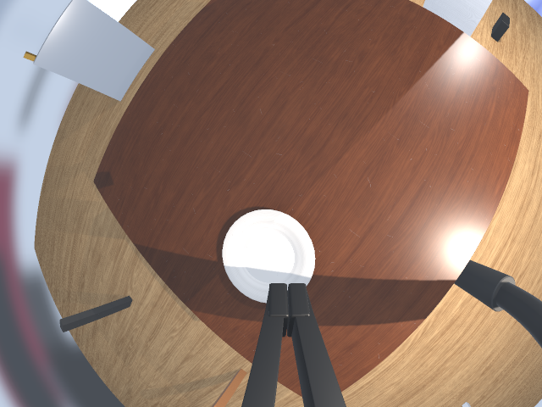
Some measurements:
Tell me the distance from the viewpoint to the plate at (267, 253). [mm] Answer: 442 mm.
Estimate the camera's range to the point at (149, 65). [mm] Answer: 1809 mm.
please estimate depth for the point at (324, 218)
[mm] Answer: 416 mm.
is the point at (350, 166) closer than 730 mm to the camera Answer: Yes.
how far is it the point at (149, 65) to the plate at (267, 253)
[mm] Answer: 2486 mm.
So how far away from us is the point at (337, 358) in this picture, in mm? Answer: 394 mm.
